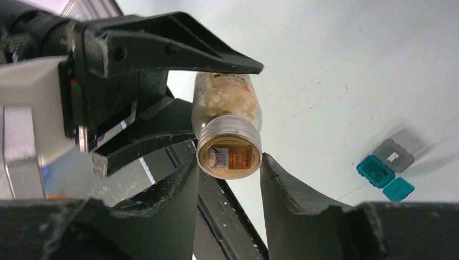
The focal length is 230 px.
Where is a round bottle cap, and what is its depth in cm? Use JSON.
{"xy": [228, 151], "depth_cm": 13.6}
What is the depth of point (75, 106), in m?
0.13
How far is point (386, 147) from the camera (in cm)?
29.2
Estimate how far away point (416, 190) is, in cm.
29.6
